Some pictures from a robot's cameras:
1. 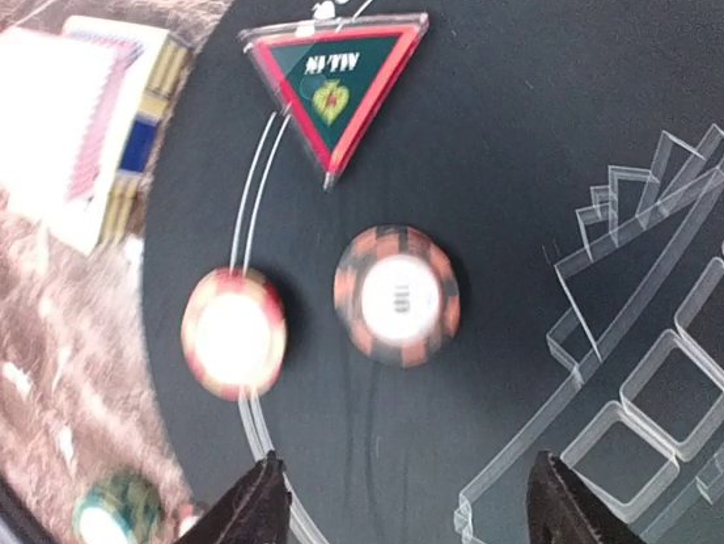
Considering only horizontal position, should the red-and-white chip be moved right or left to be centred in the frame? right
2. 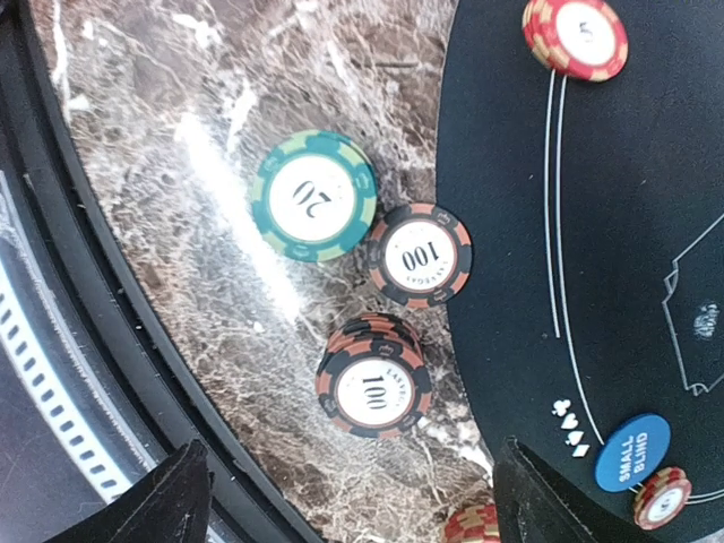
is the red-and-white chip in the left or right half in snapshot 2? right
